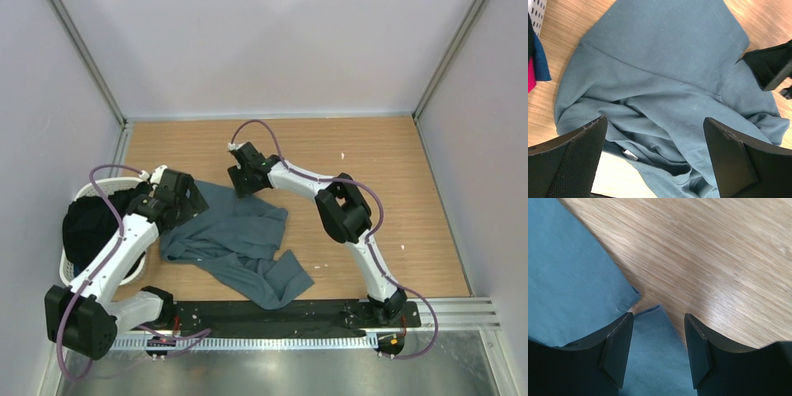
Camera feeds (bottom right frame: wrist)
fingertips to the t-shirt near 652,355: 5 cm
